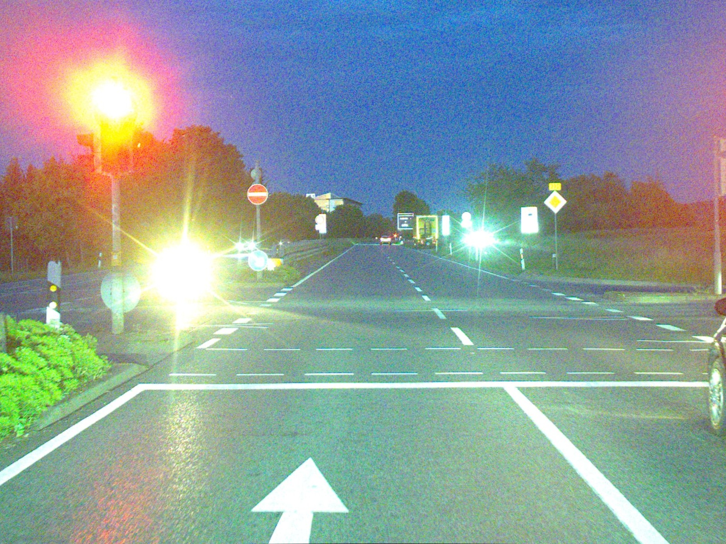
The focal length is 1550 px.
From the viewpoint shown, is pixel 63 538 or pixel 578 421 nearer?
pixel 63 538

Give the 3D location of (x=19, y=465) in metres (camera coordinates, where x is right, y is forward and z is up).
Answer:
(-2.21, 10.04, -1.24)

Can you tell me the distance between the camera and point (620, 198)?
55612mm

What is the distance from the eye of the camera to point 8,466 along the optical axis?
10015mm

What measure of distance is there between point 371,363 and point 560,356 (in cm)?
262

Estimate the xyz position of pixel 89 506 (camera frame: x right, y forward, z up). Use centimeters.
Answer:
(-150, 853, -128)

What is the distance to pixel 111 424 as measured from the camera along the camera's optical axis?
12.2m

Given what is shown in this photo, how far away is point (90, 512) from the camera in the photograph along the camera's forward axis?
829cm

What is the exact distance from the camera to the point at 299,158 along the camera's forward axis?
45.5 meters

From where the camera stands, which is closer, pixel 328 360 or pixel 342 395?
pixel 342 395

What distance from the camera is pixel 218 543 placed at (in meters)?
7.45

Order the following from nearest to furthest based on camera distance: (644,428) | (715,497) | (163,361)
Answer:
(715,497), (644,428), (163,361)

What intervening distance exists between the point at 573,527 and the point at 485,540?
0.62 meters

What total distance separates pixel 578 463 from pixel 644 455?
621 mm

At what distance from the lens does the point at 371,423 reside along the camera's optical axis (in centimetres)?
1237

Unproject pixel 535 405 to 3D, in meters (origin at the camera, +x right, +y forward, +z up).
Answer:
(1.50, 13.51, -1.16)

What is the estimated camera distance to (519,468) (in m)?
10.1

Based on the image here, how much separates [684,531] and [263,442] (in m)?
3.97

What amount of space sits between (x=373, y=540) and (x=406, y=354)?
462 inches

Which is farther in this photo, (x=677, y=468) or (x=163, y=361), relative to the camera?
(x=163, y=361)

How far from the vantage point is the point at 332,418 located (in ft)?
41.4

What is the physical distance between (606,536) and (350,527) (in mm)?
1307

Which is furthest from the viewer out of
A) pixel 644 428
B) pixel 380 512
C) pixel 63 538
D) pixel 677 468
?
pixel 644 428
